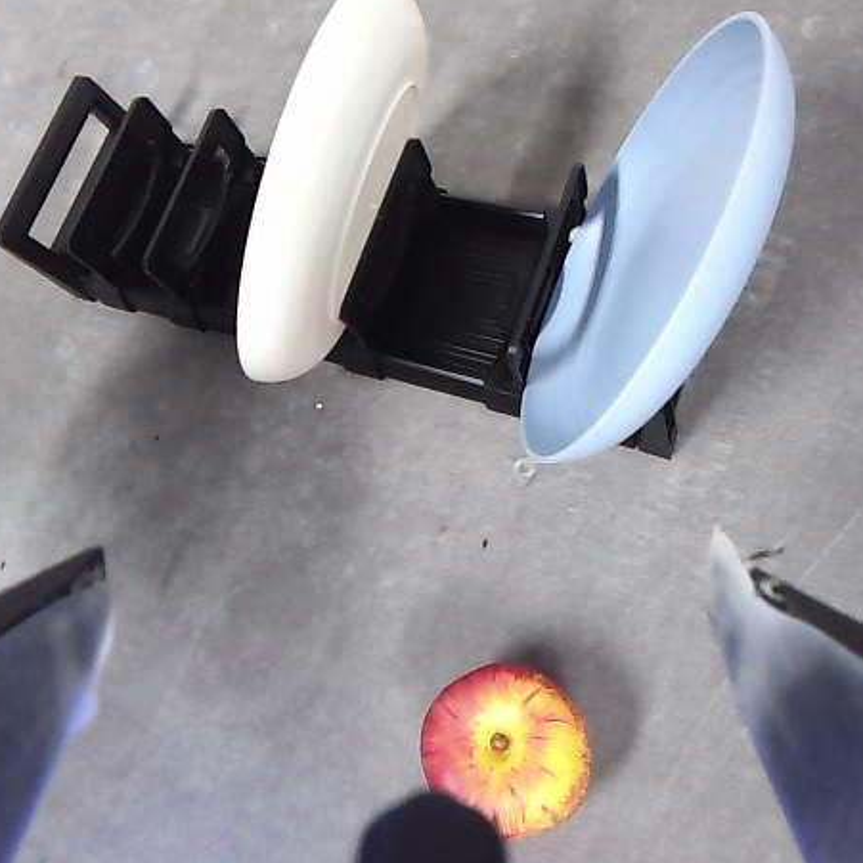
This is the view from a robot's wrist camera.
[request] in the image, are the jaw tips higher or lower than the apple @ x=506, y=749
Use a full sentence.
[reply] The jaw tips are higher in the image.
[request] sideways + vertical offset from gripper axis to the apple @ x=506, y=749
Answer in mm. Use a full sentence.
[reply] To line the gripper up with the apple @ x=506, y=749 in its own frame, it should move 36 mm to the right and 187 mm down.
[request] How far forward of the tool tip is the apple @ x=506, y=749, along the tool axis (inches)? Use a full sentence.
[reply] Moving straight along its axis, the tool tip reaches the level of the apple @ x=506, y=749 after 6.5 in.
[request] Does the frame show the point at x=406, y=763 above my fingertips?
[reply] No.
